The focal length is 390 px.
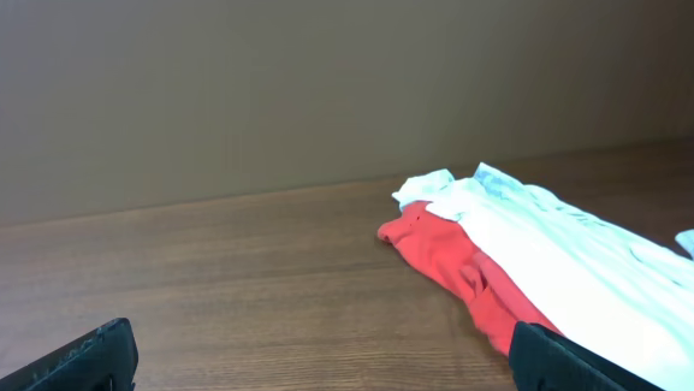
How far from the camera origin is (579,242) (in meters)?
0.350

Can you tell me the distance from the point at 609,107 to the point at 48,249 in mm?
850

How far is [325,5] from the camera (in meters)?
0.508

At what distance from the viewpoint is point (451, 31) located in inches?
20.62

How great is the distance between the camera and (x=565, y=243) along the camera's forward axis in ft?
1.155

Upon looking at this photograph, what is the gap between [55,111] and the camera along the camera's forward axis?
575mm

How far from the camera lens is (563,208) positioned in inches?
15.63

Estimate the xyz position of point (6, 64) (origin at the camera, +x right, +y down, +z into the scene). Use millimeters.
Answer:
(-496, -191, 543)

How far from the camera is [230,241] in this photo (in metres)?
0.512

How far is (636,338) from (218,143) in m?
0.544

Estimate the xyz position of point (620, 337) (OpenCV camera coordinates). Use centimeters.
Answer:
(18.7, 9.7, 27.2)

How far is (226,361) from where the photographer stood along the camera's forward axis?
333mm

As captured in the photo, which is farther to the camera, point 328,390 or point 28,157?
point 28,157

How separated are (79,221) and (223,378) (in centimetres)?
48.7

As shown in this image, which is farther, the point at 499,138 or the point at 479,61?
the point at 499,138

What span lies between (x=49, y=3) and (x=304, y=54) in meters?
0.350

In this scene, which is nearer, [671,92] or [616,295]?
[616,295]

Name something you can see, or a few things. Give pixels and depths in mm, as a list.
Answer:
- red shirt (446,253): 402 mm
